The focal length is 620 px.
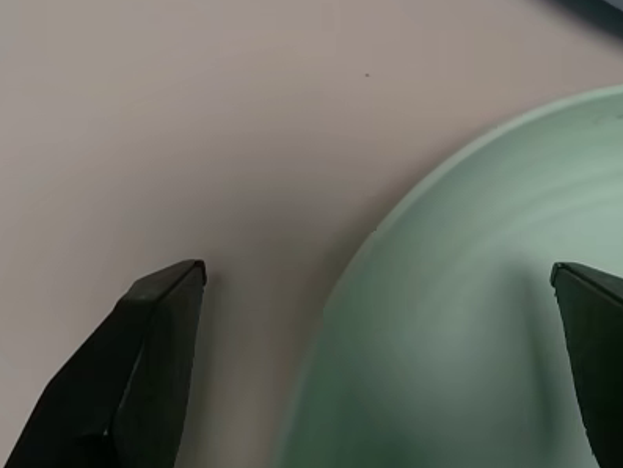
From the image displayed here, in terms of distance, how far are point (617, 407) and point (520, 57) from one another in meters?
0.105

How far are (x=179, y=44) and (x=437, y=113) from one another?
7.3 centimetres

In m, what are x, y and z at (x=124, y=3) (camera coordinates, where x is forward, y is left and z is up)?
(0.173, 0.053, 0.066)

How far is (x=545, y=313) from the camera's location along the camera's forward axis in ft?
0.474

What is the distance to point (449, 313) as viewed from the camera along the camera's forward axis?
14.3 cm

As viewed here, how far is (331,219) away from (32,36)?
0.099 m

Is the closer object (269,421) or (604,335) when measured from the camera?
(604,335)

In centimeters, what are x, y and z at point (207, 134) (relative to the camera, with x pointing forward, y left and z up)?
(16.0, 2.7, 2.6)

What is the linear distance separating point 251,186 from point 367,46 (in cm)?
5.2

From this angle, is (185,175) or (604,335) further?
(185,175)

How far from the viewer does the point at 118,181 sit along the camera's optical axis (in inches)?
6.16

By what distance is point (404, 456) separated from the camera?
135 millimetres

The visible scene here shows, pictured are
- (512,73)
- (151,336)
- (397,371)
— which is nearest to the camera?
(151,336)

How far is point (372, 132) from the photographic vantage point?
160 millimetres

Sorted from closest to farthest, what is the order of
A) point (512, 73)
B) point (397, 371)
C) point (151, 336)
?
point (151, 336) < point (397, 371) < point (512, 73)

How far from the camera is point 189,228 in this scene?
15.3 cm

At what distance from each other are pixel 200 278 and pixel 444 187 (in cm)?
6.1

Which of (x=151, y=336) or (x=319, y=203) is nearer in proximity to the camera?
(x=151, y=336)

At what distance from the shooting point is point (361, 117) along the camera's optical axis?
0.161 meters

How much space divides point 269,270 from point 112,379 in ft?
0.230

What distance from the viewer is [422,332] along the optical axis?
142mm

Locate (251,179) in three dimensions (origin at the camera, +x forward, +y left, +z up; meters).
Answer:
(0.156, 0.015, 0.014)

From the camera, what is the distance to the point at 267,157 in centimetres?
15.8
